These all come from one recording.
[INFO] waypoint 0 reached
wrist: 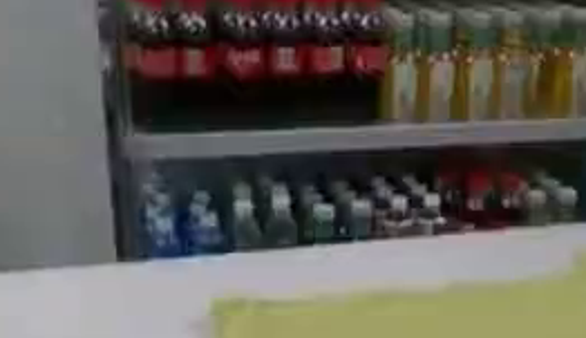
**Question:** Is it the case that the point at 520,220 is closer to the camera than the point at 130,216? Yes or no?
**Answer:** No

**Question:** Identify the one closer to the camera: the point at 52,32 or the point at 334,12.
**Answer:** It's the point at 334,12.

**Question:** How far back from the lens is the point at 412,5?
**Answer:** Estimated at 1.44 m.

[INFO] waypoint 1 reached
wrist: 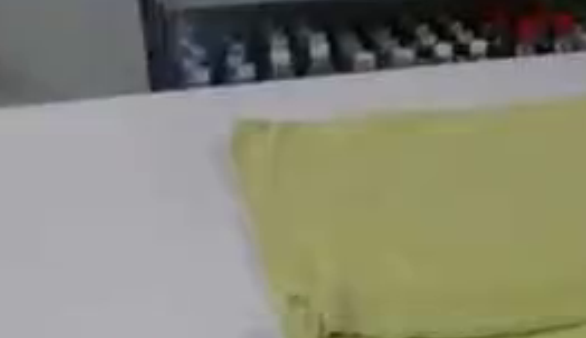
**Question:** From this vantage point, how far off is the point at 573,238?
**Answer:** The depth is 0.34 m.

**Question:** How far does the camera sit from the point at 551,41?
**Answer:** 1.38 m or so.

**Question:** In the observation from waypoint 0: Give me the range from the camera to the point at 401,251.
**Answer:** I'd estimate 0.57 m.

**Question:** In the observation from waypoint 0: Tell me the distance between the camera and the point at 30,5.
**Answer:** 1.69 m, roughly.

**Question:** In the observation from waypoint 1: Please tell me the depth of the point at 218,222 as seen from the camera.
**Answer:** Around 0.37 m.

